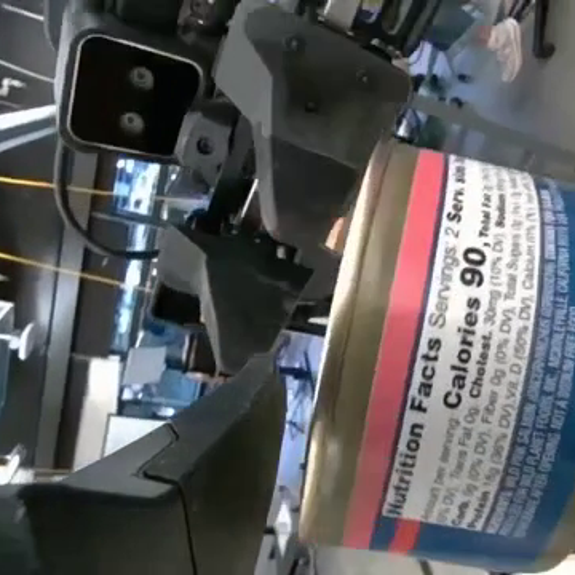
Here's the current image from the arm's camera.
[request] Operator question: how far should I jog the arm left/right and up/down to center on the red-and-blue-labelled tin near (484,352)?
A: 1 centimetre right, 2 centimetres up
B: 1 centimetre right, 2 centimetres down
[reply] A
